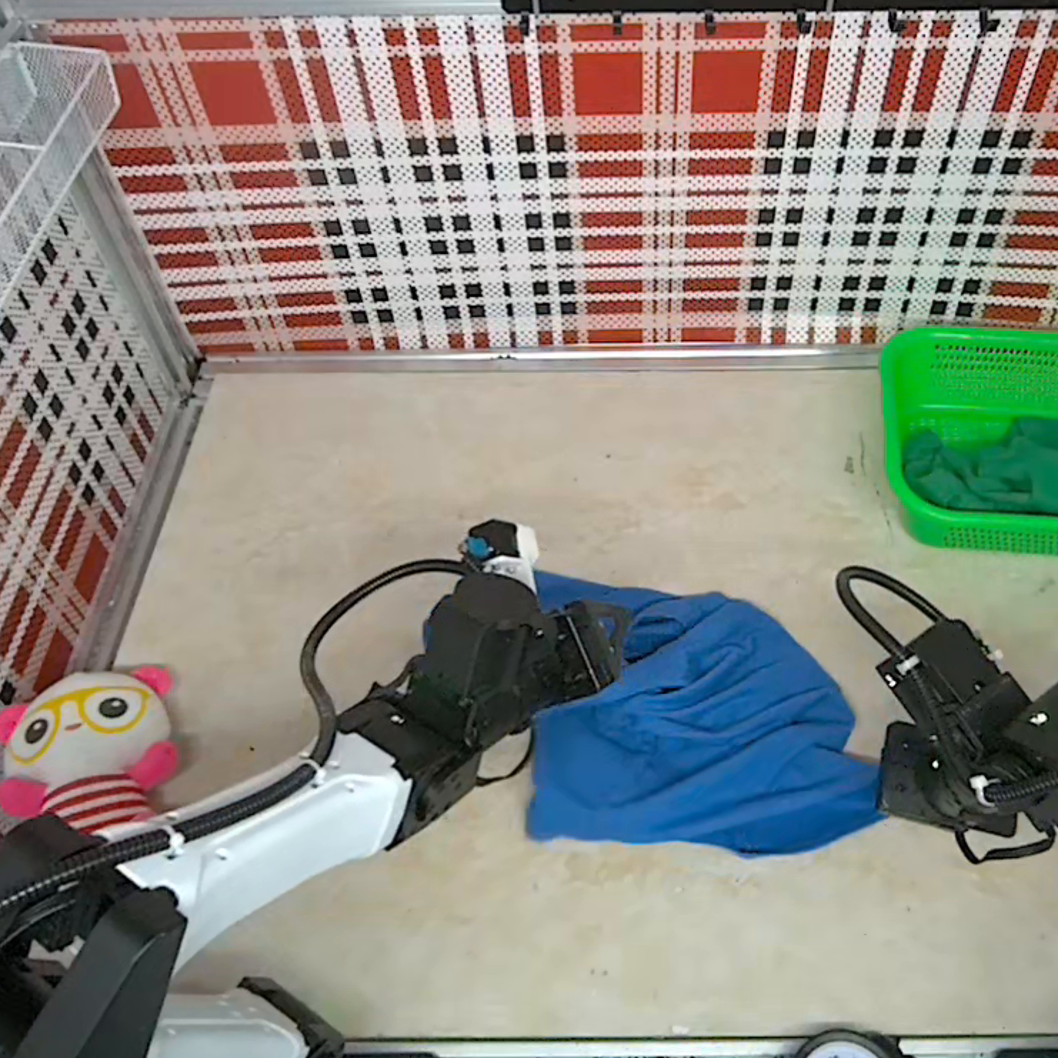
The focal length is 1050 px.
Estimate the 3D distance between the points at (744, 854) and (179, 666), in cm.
56.0
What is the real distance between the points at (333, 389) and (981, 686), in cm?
82.3
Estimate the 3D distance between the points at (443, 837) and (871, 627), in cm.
42.7
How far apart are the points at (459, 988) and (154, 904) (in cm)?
42.9
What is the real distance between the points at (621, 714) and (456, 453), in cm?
39.1
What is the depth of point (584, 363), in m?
1.345
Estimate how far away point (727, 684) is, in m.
0.936
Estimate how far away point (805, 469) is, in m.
1.152
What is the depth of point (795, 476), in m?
1.136
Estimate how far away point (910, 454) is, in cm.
109.9
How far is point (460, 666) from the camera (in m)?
0.657
